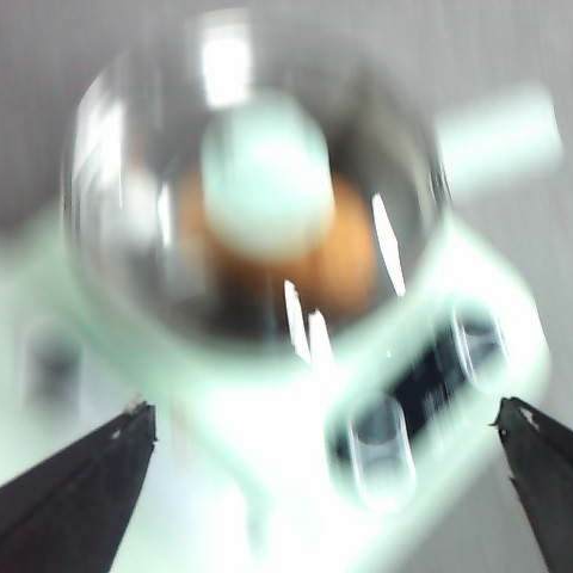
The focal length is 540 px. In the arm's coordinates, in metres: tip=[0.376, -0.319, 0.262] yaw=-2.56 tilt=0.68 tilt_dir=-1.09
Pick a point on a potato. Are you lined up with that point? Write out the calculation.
Potato: pixel (338, 256)
Going straight down, the gripper lands at: (306, 445)
Gap right in the picture ~ 0.010 m
Gap up in the picture ~ 0.076 m
Picture right, in the arm's axes = (cos(yaw), sin(yaw)) = (cos(-2.56), sin(-2.56)) = (-0.836, -0.549)
Picture up, in the arm's axes = (-sin(yaw), cos(yaw)) = (0.549, -0.836)
Move = gap right * picture right + gap up * picture up = 0.010 * (-0.836, -0.549) + 0.076 * (0.549, -0.836) = (0.033, -0.069) m
New position = tip + move = (0.376, -0.319) + (0.033, -0.069) = (0.409, -0.388) m
Length of the move = sqrt(0.033**2 + (-0.069)**2) = 0.076 m
Lined up (within 0.02 m)? 0.076 >= 0.02, so no
